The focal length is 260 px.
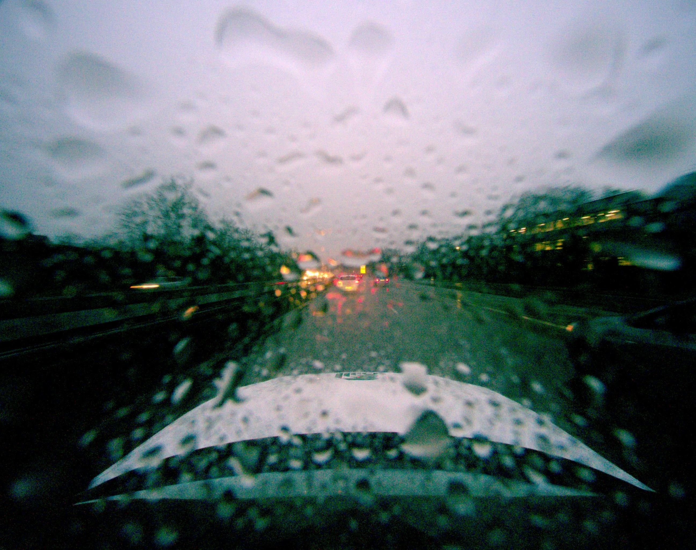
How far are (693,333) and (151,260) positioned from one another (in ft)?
150

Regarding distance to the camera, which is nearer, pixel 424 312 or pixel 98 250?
pixel 424 312

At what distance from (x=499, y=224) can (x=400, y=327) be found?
3189 cm

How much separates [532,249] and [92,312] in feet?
115

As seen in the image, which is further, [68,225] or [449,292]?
[68,225]

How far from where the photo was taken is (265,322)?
8.00m

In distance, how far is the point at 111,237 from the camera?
1095 inches

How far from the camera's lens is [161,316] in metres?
4.97

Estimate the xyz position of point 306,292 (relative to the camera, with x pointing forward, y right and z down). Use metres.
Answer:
(20.97, -3.71, 1.50)

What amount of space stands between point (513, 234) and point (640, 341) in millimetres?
32648

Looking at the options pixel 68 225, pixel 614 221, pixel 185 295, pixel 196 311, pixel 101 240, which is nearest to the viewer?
pixel 185 295

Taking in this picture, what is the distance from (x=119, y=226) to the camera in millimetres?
31563

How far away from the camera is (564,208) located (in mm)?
25593

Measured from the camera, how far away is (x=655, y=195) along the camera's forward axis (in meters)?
32.9

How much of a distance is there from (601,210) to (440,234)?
1468 centimetres

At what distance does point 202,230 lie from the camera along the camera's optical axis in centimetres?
3860

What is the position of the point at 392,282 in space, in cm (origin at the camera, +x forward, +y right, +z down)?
(3078, 468, 107)

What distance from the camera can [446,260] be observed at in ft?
83.6

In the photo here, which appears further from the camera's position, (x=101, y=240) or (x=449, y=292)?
(x=101, y=240)

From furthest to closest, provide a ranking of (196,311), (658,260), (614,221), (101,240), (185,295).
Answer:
(101,240) > (614,221) > (658,260) > (196,311) > (185,295)

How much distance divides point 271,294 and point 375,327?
5671mm

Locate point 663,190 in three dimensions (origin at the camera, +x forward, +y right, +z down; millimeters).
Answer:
(32576, 38860, -10235)

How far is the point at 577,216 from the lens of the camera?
2537cm
